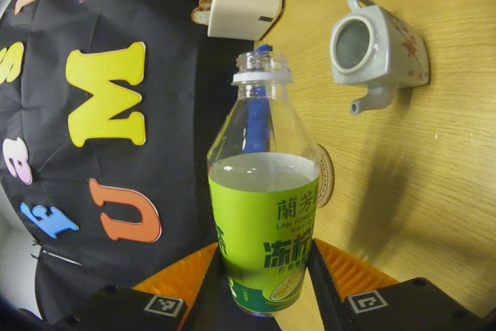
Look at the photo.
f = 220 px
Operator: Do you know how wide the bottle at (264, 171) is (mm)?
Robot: Looks like 51 millimeters.
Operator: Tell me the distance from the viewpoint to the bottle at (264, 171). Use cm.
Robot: 9.2 centimeters.
